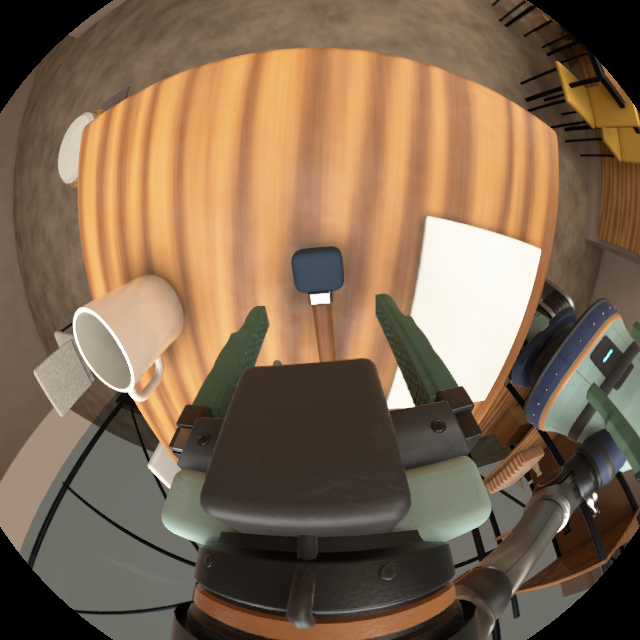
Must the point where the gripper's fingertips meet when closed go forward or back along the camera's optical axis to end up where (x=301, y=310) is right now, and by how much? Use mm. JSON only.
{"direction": "forward", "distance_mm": 44}

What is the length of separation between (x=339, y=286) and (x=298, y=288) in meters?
0.032

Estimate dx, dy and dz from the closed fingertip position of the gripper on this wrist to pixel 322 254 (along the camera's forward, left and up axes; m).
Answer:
(-0.005, -0.001, 0.041)

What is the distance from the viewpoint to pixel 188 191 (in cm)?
16.3

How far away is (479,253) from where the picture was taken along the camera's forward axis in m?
0.172

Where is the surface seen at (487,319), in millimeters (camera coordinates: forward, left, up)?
(202, -180, 1)

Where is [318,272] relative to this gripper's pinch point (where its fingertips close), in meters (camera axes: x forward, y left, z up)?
(0.000, 0.002, 0.028)

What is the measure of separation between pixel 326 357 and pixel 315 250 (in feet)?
0.329

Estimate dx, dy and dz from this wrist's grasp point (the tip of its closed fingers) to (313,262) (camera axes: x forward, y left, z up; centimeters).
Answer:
(-0.4, 0.5, 3.5)

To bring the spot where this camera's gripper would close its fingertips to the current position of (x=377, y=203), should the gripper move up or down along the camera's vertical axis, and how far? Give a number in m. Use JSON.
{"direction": "up", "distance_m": 0.088}

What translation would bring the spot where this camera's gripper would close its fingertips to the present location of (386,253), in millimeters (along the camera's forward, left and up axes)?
(18, -57, 50)

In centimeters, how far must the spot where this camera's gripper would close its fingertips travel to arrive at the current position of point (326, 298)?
1.5

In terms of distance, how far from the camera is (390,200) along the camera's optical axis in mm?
166

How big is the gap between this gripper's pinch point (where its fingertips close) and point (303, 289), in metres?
0.022

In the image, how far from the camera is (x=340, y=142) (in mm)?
146

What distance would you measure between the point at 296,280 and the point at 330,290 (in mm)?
28

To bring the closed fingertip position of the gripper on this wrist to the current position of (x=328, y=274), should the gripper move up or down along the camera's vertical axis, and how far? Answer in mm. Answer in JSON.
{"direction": "up", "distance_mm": 26}

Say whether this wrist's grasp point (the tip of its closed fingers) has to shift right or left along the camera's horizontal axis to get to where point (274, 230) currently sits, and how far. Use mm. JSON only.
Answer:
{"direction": "left", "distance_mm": 39}

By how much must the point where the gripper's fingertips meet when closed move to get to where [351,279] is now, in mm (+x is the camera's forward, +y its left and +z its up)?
(30, -27, 28)

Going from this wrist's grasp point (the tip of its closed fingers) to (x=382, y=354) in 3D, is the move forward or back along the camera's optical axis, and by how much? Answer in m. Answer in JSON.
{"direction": "forward", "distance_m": 0.064}
